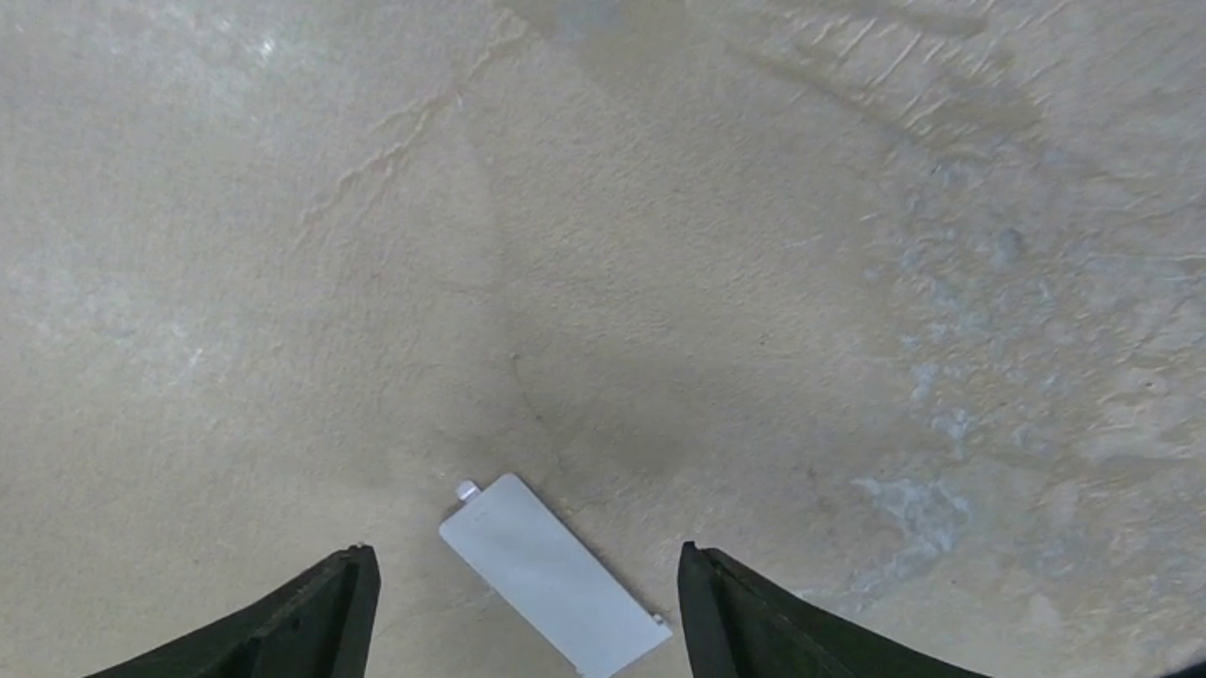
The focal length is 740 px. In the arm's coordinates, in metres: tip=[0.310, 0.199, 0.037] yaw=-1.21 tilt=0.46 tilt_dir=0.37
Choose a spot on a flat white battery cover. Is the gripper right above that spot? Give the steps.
Flat white battery cover: pixel (554, 579)
Where the gripper would land: (530, 488)
Error right in the image ~ 0.006 m
Error up in the image ~ -0.025 m
Image right, in the arm's axes = (cos(yaw), sin(yaw)) = (cos(-1.21), sin(-1.21)) = (0.353, -0.936)
Image up, in the arm's axes = (-sin(yaw), cos(yaw)) = (0.936, 0.353)
Move = error right * image right + error up * image up = 0.006 * (0.353, -0.936) + (-0.025) * (0.936, 0.353) = (-0.021, -0.014) m
Target = tip + move = (0.310, 0.199) + (-0.021, -0.014) = (0.289, 0.185) m
Length of the move = sqrt((-0.021)**2 + (-0.014)**2) = 0.025 m
Lined up (within 0.02 m)? 0.025 >= 0.02, so no
